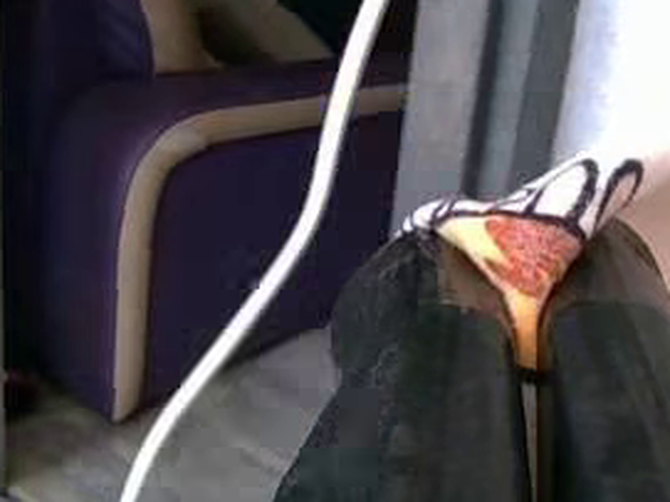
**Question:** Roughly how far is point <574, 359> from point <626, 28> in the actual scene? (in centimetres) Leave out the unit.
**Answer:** 58.5

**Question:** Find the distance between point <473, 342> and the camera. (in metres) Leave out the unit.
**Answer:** 0.070

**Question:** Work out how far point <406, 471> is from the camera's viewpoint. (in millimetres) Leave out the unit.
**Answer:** 61

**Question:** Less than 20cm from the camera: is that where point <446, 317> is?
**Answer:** Yes

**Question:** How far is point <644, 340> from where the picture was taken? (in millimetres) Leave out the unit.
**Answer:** 68

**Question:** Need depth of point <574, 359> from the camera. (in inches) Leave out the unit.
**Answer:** 2.7

